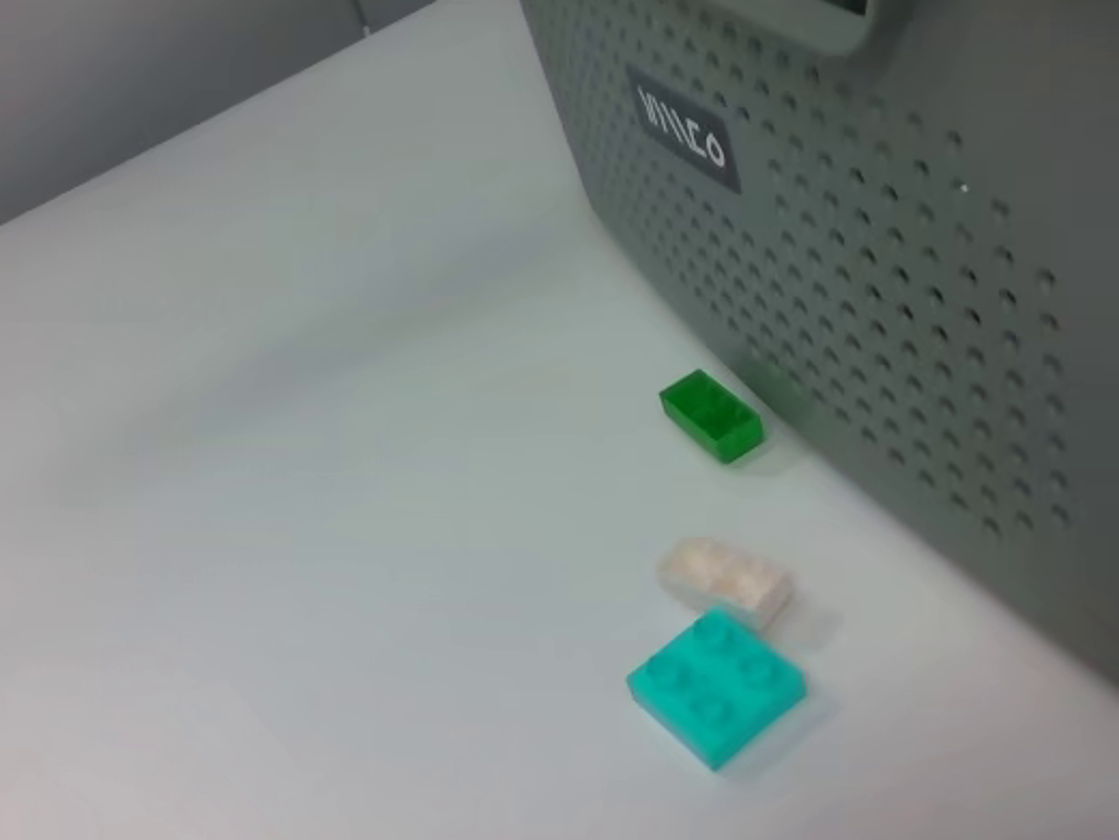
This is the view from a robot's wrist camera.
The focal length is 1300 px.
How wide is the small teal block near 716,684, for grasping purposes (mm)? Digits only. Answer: 32
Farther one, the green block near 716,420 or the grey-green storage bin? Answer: green block
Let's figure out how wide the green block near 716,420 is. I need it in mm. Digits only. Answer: 17
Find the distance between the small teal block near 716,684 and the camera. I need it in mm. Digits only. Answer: 322
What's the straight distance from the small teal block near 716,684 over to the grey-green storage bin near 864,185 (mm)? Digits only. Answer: 129
